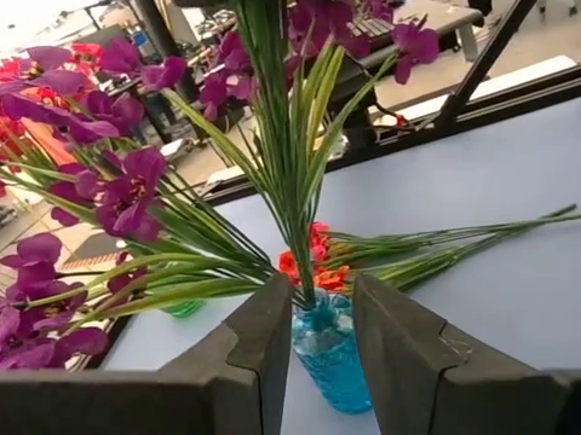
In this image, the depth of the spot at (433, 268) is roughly 16 inches.
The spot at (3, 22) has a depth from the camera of 152 inches.
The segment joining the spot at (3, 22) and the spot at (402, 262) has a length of 195 inches.
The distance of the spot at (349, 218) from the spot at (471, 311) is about 9 inches.
